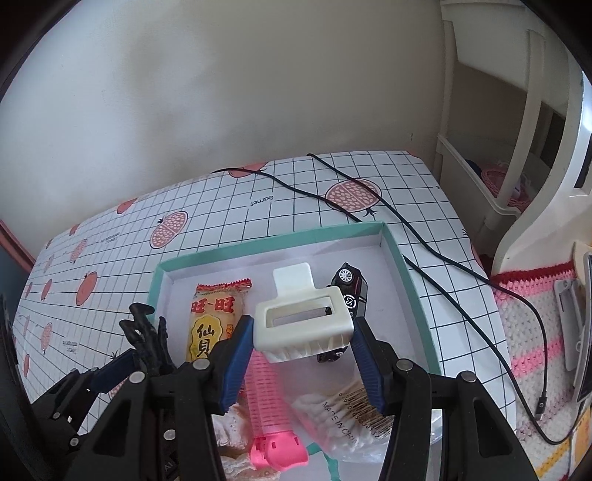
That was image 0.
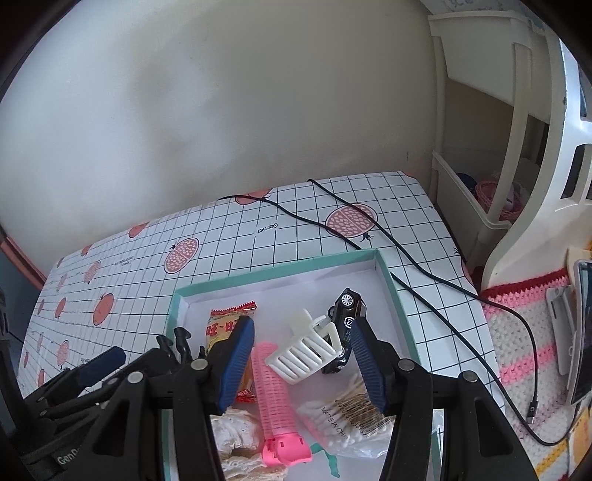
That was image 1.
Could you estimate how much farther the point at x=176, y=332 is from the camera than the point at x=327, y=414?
6.4 cm
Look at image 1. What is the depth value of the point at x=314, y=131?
36.5 cm
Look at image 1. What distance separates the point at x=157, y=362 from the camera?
12.2 cm
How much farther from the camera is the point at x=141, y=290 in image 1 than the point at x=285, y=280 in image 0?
16.5 cm
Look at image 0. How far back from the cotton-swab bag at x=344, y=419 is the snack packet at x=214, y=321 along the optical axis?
7.2 cm
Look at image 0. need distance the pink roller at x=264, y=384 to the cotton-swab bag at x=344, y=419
5.8 cm
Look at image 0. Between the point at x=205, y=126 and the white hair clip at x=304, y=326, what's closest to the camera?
the white hair clip at x=304, y=326
